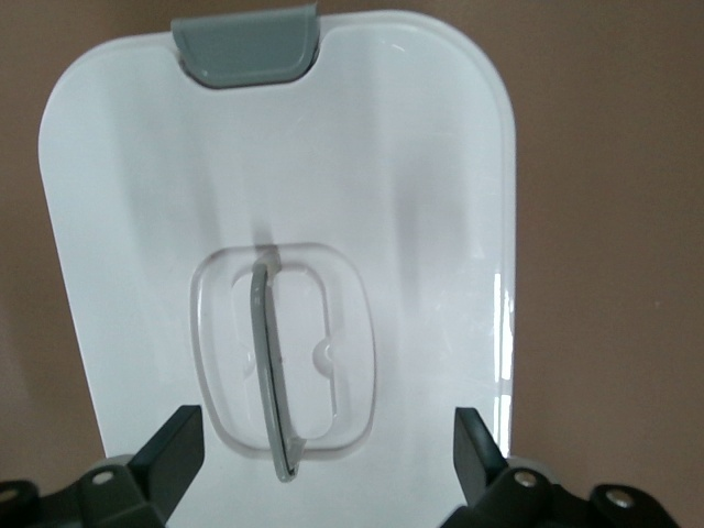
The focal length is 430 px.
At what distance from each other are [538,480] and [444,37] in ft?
0.553

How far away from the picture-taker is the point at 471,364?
21.6 cm

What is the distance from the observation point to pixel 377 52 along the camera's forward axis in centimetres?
18.2

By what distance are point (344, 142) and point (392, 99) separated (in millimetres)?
28

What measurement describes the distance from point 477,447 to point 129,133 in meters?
0.199

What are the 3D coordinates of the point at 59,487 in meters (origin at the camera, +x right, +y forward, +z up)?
(-0.310, 0.444, -0.230)

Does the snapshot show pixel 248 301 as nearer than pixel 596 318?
Yes

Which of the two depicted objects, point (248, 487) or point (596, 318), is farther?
point (596, 318)

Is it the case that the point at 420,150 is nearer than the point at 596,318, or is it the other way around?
the point at 420,150

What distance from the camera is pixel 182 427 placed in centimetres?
13.5

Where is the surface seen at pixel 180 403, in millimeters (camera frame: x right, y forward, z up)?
(-98, 239, -76)

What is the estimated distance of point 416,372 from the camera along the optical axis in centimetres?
22.0

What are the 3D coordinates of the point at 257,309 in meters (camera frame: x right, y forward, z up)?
(-0.048, 0.211, -0.020)

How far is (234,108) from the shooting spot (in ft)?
0.632

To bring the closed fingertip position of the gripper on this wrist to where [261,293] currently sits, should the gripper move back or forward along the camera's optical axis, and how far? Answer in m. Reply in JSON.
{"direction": "forward", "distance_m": 0.045}

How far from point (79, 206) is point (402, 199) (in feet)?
0.528

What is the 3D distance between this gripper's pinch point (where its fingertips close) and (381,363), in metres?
0.063

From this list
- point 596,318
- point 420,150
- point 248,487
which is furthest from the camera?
point 596,318

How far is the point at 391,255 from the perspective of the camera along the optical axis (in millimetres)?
205

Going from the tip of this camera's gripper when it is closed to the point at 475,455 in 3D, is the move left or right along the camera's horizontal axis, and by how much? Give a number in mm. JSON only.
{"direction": "right", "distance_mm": 44}

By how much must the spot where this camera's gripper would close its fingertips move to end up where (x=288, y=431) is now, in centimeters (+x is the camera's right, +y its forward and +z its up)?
(-2.6, 6.9, -2.7)

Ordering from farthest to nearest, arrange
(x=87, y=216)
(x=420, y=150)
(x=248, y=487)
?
1. (x=248, y=487)
2. (x=87, y=216)
3. (x=420, y=150)

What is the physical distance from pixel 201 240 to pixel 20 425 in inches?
15.05

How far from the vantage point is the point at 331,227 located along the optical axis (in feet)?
0.669

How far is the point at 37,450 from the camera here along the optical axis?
1.423 ft

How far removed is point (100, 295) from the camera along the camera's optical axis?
225mm

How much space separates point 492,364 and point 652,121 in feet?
0.814
